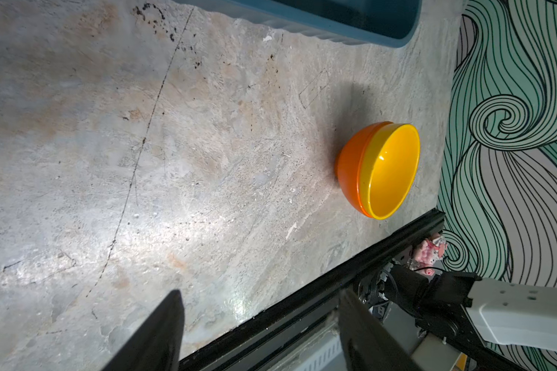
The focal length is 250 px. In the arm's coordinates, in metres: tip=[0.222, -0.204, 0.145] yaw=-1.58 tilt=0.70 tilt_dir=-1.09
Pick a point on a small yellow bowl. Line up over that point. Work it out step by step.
Small yellow bowl: at (392, 170)
Where the gripper would land: (155, 202)
Gap right in the image ≈ 0.294 m
Gap up in the image ≈ -0.003 m
Image right, in the arm's axes = (cos(yaw), sin(yaw)) = (cos(-1.58), sin(-1.58)) = (-0.009, -1.000)
Image up, in the arm's axes = (-sin(yaw), cos(yaw)) = (1.000, -0.009)
Move = gap right · image right + gap up · image up = 0.294 · (-0.009, -1.000) + (-0.003) · (1.000, -0.009) = (-0.006, -0.294) m
Target = tip + move = (0.222, -0.204) + (-0.006, -0.294) = (0.216, -0.498) m
Length of the move = √((-0.006)² + (-0.294)²) = 0.294 m
Lined up before the move (within 0.02 m)? 0.294 ≥ 0.02, so no
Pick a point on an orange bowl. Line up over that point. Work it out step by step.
Orange bowl: at (350, 168)
Where the gripper would land: (155, 202)
Gap right in the image ≈ 0.205 m
Gap up in the image ≈ 0.009 m
Image right, in the arm's axes = (cos(yaw), sin(yaw)) = (cos(-1.58), sin(-1.58)) = (-0.009, -1.000)
Image up, in the arm's axes = (-sin(yaw), cos(yaw)) = (1.000, -0.009)
Move = gap right · image right + gap up · image up = 0.205 · (-0.009, -1.000) + 0.009 · (1.000, -0.009) = (0.007, -0.205) m
Target = tip + move = (0.222, -0.204) + (0.007, -0.205) = (0.229, -0.409) m
Length of the move = √(0.007² + (-0.205)²) = 0.205 m
Lined up before the move (within 0.02 m)? 0.205 ≥ 0.02, so no
